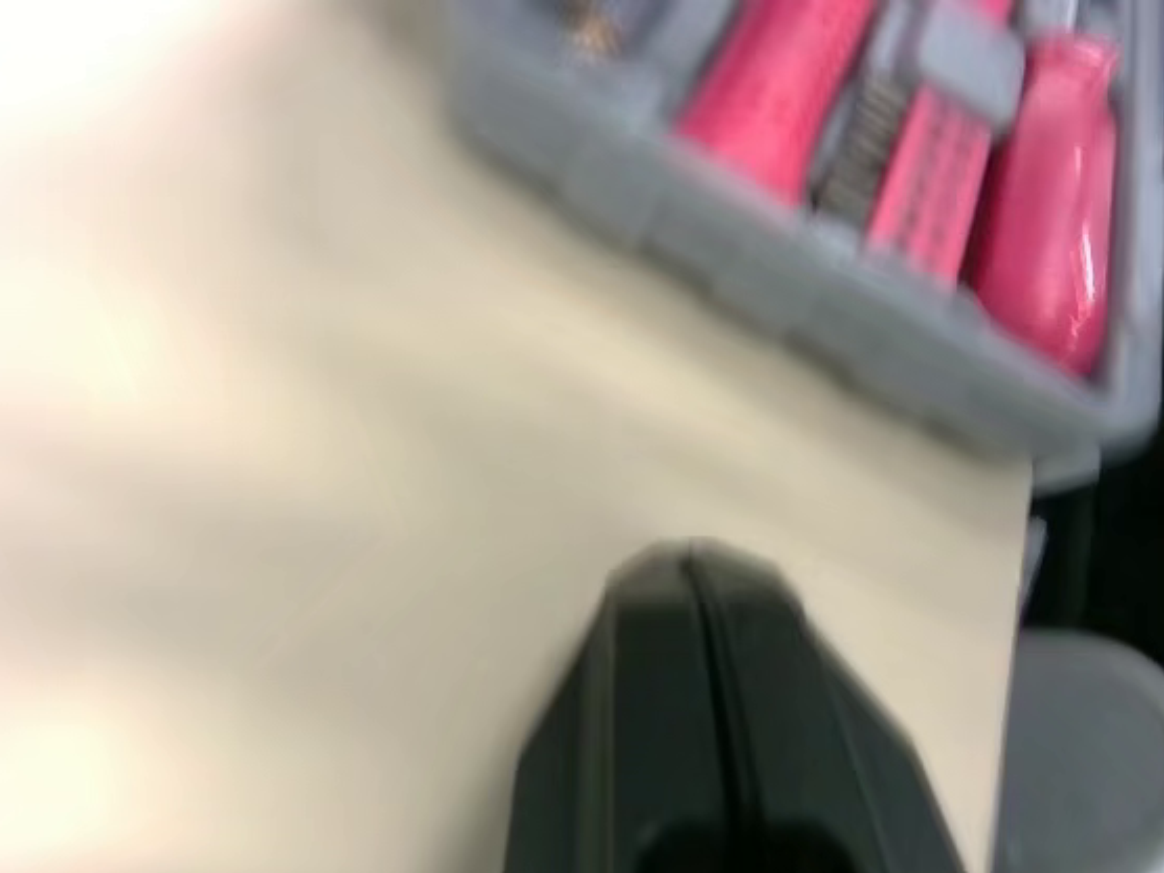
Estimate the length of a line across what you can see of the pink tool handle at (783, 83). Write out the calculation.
Actual span ≈ 1.9 cm
Edge pixels: (717, 59), (830, 101)
Span in the image = √((830 − 717)² + (101 − 59)²) = 121 px
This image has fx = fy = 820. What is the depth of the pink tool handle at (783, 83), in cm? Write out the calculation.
Distance = focal length × actual span / span in the image = 820 × 1.9 / 121 = 12.9 cm
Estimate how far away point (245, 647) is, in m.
0.081
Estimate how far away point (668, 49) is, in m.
0.121
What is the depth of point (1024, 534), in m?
0.122
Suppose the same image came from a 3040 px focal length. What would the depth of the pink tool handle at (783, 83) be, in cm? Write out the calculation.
Distance = focal length × actual span / span in the image = 3040 × 1.9 / 121 = 47.7 cm
